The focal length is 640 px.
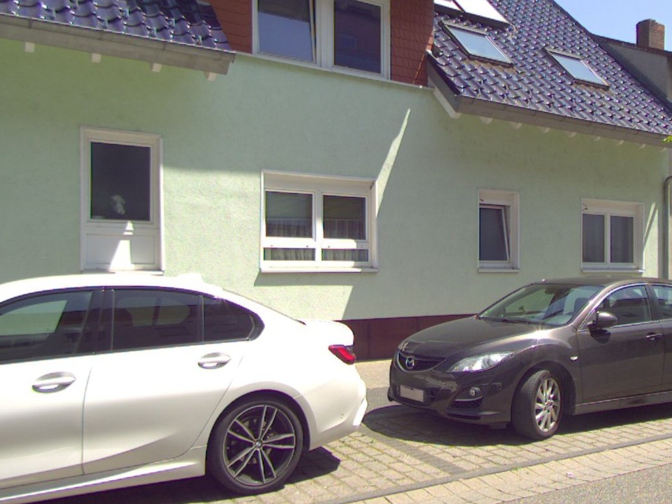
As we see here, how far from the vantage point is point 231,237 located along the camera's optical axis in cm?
927

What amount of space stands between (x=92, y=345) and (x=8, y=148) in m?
4.97

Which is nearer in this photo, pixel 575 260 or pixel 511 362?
pixel 511 362

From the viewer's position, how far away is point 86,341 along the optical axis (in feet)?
13.1

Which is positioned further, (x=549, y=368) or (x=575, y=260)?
(x=575, y=260)

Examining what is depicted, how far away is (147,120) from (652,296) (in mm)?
6793

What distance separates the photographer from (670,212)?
1443 centimetres

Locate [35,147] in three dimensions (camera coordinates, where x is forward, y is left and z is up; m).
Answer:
(8.10, 3.66, 1.23)

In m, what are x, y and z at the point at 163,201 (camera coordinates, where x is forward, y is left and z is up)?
(8.83, 2.32, 0.66)

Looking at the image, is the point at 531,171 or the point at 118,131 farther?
the point at 531,171

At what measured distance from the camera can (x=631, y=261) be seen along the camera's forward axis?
45.2 feet

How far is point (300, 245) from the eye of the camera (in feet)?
32.9

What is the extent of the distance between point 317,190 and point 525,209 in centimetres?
436

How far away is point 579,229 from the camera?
1331cm

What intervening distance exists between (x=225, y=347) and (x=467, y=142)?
26.5 feet

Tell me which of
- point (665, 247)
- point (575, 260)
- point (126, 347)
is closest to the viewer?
point (126, 347)

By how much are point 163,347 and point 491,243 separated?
8.86m

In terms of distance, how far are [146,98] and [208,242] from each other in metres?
2.02

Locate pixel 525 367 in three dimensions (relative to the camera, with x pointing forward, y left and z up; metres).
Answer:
(5.65, -1.70, -0.99)

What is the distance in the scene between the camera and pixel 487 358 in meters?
5.69

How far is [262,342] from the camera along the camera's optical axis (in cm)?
448

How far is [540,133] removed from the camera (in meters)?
12.3

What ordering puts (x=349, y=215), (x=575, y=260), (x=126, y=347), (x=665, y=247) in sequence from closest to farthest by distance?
(x=126, y=347)
(x=349, y=215)
(x=575, y=260)
(x=665, y=247)
